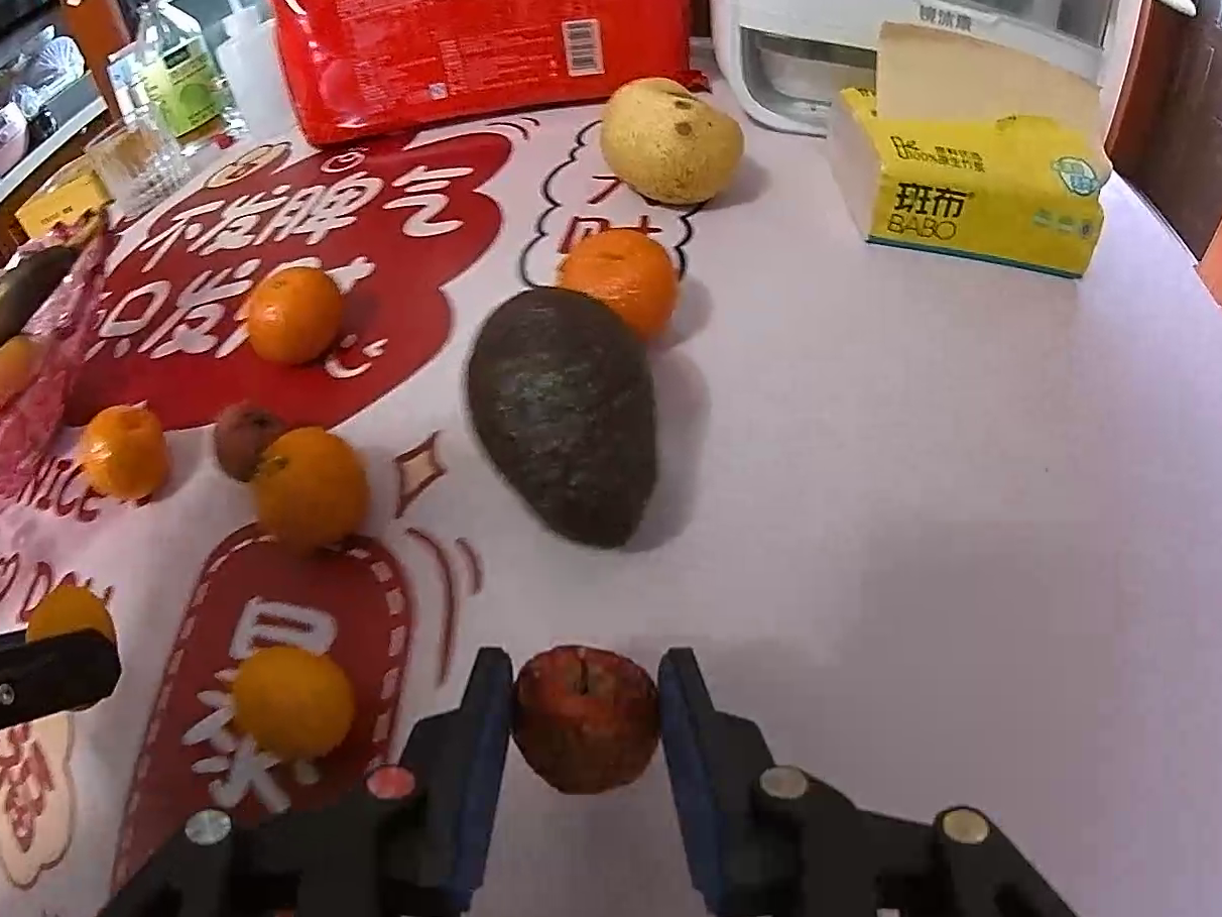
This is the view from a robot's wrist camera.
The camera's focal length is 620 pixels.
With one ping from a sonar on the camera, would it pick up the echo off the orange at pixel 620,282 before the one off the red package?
yes
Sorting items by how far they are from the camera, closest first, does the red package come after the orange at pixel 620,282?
yes
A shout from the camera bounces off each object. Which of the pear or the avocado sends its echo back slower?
the pear
